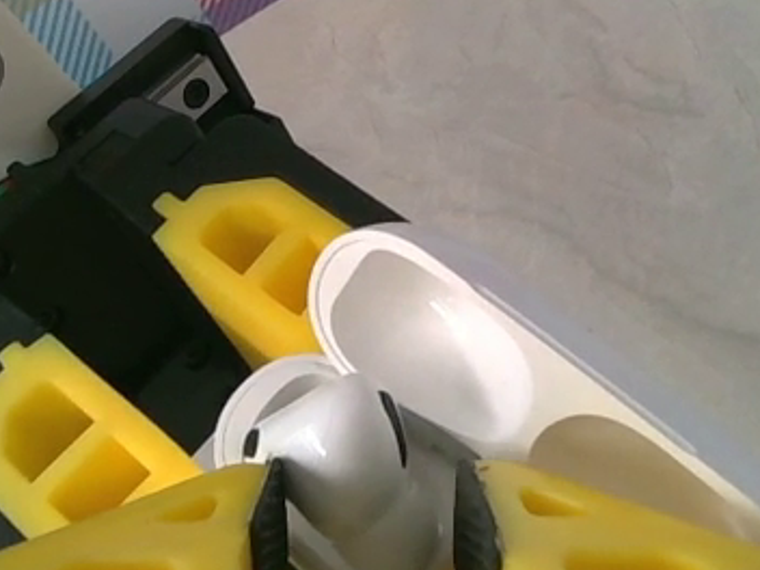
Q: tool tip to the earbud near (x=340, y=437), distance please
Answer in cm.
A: 1.2
